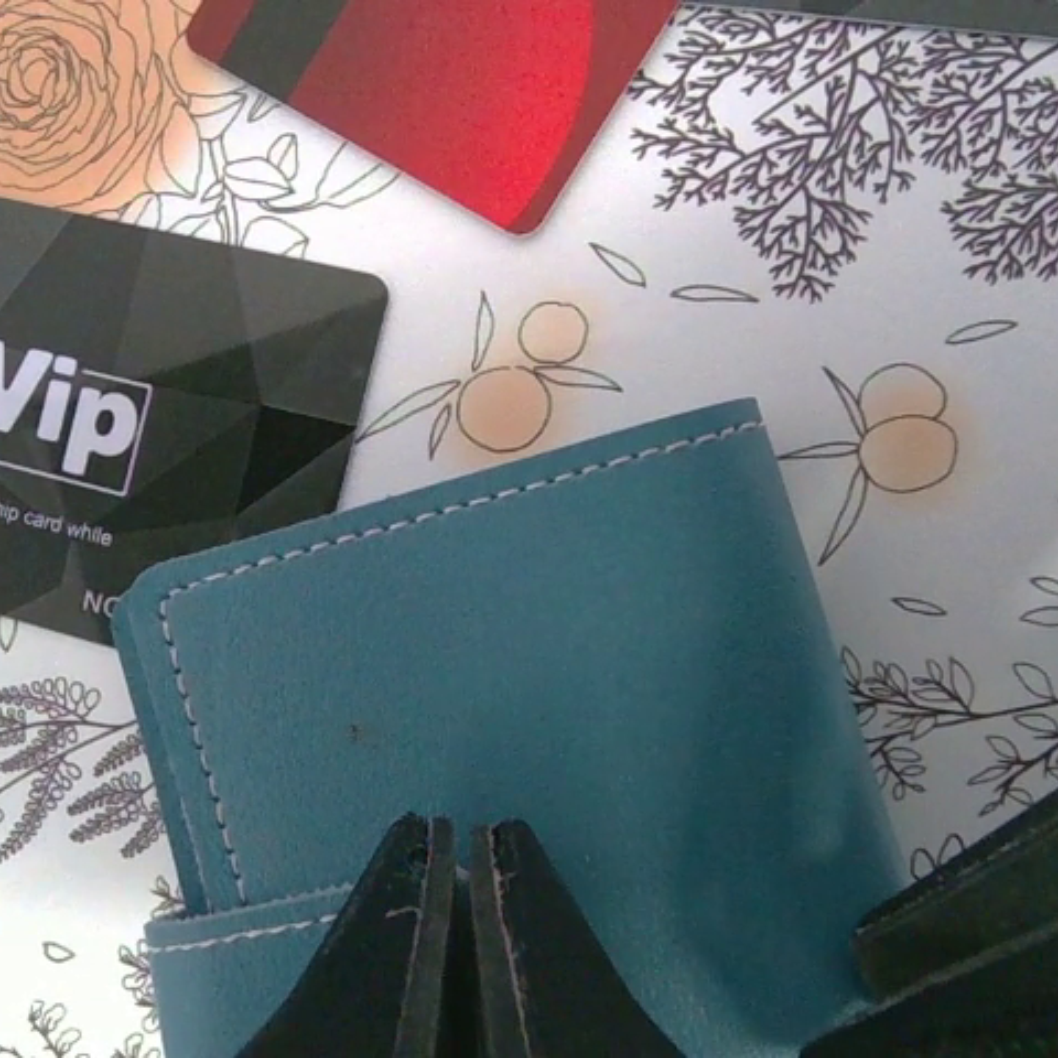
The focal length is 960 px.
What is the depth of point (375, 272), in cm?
12.0
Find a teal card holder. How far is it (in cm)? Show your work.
Position in the image: (523, 644)
Endpoints: (180, 888), (849, 702)
Size in the image = sqrt((849 - 180)**2 + (888 - 702)**2) = 694 px
Real size ~ 7.6 cm
Distance = focal length * real size / size in the image = 960 * 7.6 / 694 = 10.5 cm
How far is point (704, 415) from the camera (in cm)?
10.0
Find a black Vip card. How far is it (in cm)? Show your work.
Position in the image: (109, 369)
Endpoints: (14, 615), (99, 218)
Size in the image = sqrt((99 - 14)**2 + (615 - 218)**2) = 406 px
Real size ~ 5.3 cm
Distance = focal length * real size / size in the image = 960 * 5.3 / 406 = 12.5 cm
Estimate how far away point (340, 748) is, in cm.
10.3
